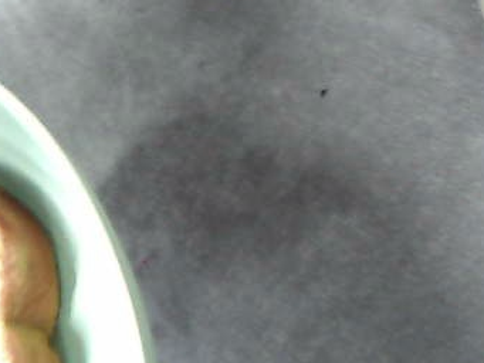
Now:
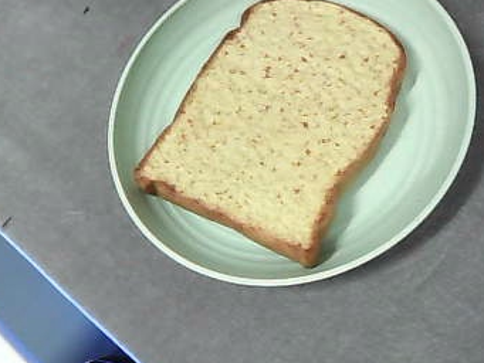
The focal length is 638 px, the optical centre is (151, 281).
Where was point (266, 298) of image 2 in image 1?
out of view
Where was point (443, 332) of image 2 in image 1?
out of view
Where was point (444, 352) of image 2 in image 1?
out of view
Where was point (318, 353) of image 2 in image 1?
out of view
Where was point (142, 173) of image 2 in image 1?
out of view
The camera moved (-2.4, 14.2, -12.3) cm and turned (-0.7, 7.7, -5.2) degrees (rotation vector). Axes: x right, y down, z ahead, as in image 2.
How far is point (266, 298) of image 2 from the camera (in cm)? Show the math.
In image 1: out of view, so can't triangulate
Depth by eye ≈ 36.0 cm
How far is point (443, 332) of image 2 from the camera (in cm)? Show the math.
In image 1: out of view, so can't triangulate
Depth by eye ≈ 32.6 cm
